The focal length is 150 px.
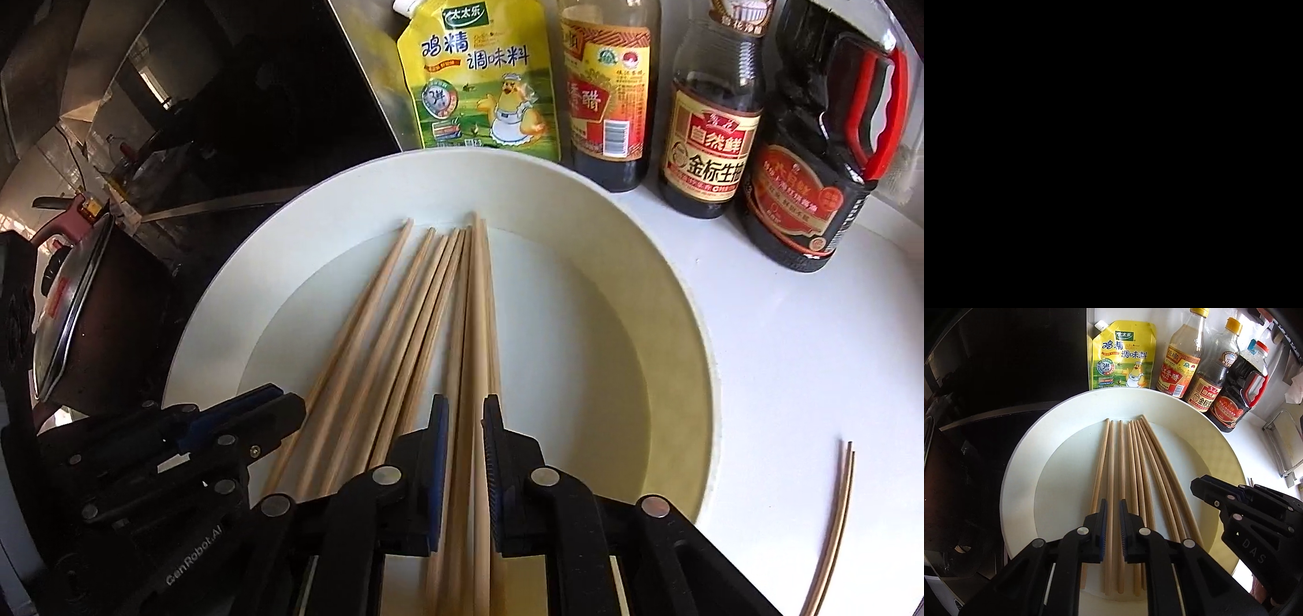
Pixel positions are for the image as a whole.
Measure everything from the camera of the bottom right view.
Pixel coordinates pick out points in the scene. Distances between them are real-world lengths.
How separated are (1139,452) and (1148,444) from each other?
1.8 centimetres

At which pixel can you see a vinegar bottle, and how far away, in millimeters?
[1179, 365], 187 millimeters

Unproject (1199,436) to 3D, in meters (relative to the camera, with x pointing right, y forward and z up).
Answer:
(0.135, 0.194, 0.047)

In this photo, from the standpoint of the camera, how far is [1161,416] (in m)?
0.213

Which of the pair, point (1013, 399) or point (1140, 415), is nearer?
point (1140, 415)

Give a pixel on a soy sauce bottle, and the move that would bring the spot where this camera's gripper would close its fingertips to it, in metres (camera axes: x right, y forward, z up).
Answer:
(1213, 377), offset (0.194, 0.059, 0.208)

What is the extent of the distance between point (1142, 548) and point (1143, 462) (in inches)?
5.17

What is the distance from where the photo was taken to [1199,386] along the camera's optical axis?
0.222 metres

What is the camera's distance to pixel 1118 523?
153 millimetres

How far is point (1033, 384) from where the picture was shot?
0.217 m

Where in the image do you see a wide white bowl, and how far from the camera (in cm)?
(1220,455), 17.2 cm

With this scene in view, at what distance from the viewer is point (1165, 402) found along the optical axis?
0.191 meters

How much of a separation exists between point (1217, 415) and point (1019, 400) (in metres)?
0.450

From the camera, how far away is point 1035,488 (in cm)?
16.8

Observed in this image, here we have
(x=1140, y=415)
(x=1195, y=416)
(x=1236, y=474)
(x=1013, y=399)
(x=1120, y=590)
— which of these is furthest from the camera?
(x=1013, y=399)

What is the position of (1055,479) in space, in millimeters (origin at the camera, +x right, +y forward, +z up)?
(-73, 176, -17)

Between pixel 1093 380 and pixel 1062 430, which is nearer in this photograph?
pixel 1062 430

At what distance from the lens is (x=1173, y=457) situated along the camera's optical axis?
20.3cm

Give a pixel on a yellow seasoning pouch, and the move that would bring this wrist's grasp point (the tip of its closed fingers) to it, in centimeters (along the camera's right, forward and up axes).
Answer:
(1122, 355), offset (1.8, 9.4, 25.3)

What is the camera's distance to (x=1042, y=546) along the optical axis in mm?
63

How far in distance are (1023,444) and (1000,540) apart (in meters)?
0.150

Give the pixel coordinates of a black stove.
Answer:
(983, 415)

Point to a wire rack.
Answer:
[1281, 450]
